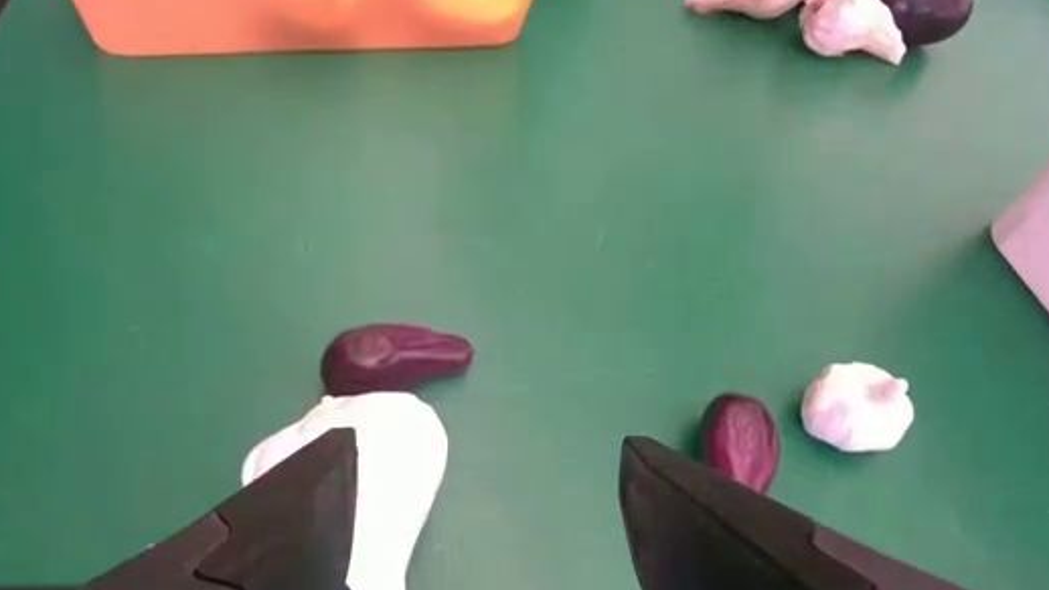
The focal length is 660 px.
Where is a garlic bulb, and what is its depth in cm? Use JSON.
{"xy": [847, 19], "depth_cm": 37.9}
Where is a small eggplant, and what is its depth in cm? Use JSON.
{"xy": [383, 357], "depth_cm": 23.4}
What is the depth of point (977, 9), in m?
0.450
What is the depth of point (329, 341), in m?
0.257
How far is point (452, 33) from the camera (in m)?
0.365
